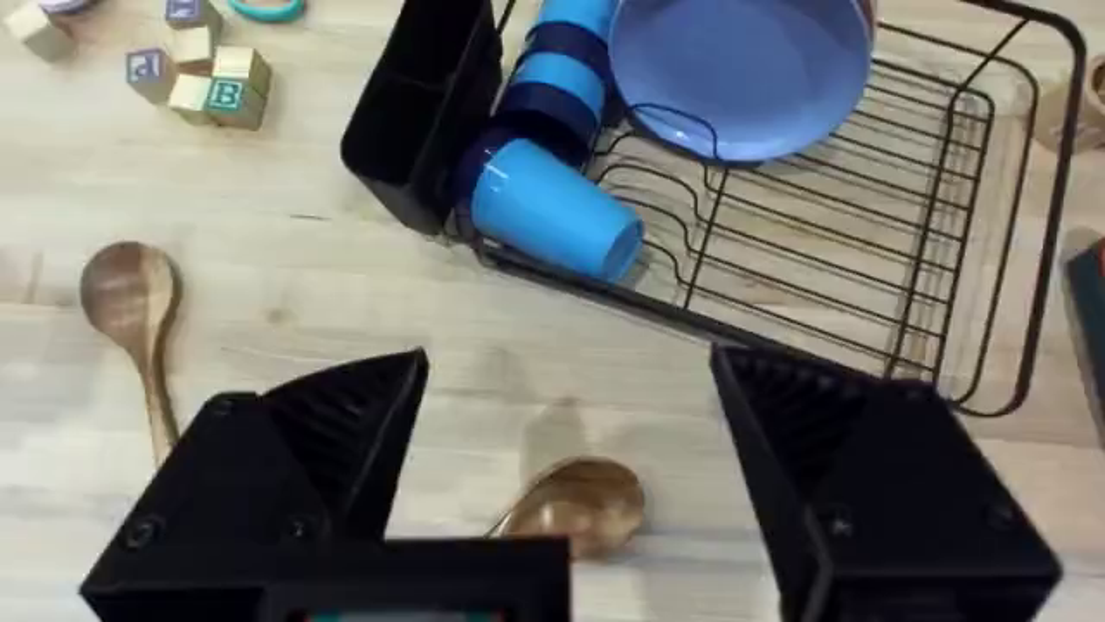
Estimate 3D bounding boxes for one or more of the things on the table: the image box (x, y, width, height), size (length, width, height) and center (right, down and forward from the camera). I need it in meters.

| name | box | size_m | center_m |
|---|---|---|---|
| wooden spoon | [487, 458, 157, 102] | [0.097, 0.068, 0.033] | [0.014, 0.136, 0.449] |

